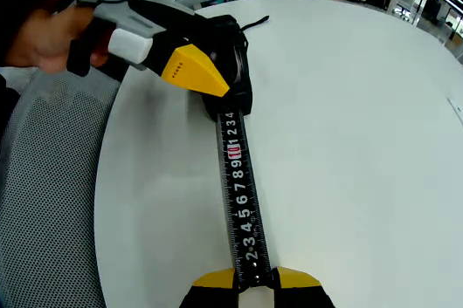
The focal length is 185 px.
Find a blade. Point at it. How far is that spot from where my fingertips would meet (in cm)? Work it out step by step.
Where the fingertips would meet: at (263, 266), depth ≈ 12.5 cm
Blade: at (239, 193), depth ≈ 12.7 cm
Forward = object depth - fingertip depth = 12.7 - 12.5 = 0.2 cm
Right of the fingertips ≈ -1.6 cm
Down from the fingertips ≈ -5.4 cm
Distance = √(forward² + right² + down²) = √(0.2² + (-1.6)² + (-5.4)²) = 5.6 cm
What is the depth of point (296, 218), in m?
0.138
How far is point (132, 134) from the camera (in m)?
0.175
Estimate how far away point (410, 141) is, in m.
0.154
